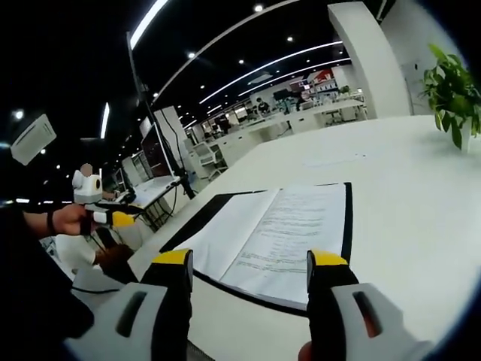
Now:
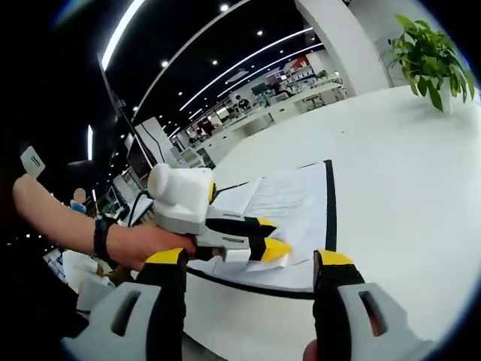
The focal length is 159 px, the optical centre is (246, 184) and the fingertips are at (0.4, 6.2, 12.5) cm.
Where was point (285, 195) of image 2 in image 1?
[303, 212]
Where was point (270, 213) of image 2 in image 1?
[287, 228]
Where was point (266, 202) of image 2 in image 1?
[283, 216]
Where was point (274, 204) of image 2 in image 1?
[291, 220]
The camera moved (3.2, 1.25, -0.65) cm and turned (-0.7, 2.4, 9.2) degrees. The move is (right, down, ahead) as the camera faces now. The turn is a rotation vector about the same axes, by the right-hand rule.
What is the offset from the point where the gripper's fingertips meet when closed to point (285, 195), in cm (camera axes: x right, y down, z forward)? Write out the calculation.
In image 1: (303, 212)
Lens distortion: too large to triangulate
Estimated depth ~ 33.1 cm
Right of the camera ~ 8.2 cm
Down from the camera ~ 2.5 cm
Offset = (right, down, depth) - fingertips = (8.2, 2.5, 33.1) - (0.4, 6.2, 12.5) = (7.8, -3.7, 20.6) cm
Between the fingers? no
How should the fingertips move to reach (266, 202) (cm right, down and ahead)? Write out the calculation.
In image 1: (283, 216)
Lens distortion: too large to triangulate
Estimated depth ~ 34.7 cm
Right of the camera = (x - centre x) * depth / focal length = (266 - 246) * 34.7 / 159 = 4.4 cm
Down from the camera = (y - centre y) * depth / focal length = (202 - 184) * 34.7 / 159 = 3.9 cm
Offset = (right, down, depth) - fingertips = (4.4, 3.9, 34.7) - (0.4, 6.2, 12.5) = (4.0, -2.3, 22.2) cm
Between the fingers? no
